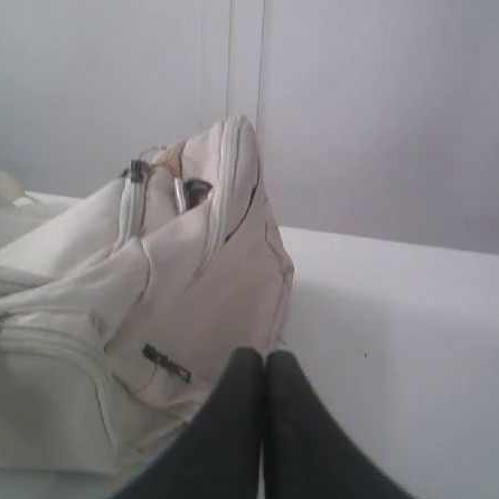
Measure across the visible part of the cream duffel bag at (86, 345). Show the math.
Physical size ≈ 17.1 cm
Endpoints: (39, 226), (133, 461)
Apparent size = √((133 - 39)² + (461 - 226)²) = 253 px
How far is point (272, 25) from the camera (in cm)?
105.8
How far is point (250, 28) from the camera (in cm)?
106.9
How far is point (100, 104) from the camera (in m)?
1.198
